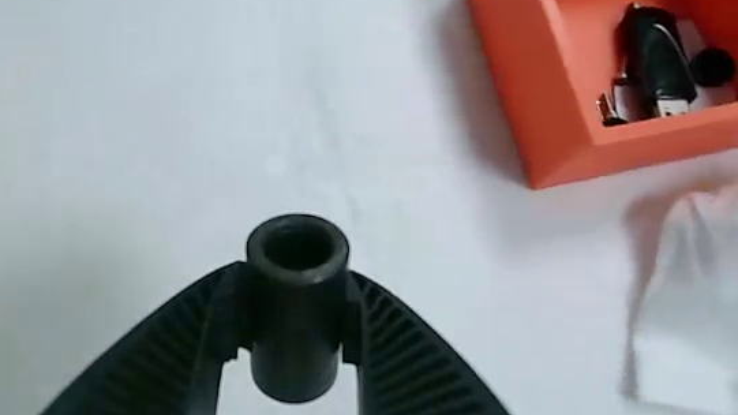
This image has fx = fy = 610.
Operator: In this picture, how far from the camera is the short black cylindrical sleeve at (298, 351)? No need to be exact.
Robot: Its depth is about 5 in.
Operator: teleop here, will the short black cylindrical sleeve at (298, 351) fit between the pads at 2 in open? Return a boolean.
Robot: true
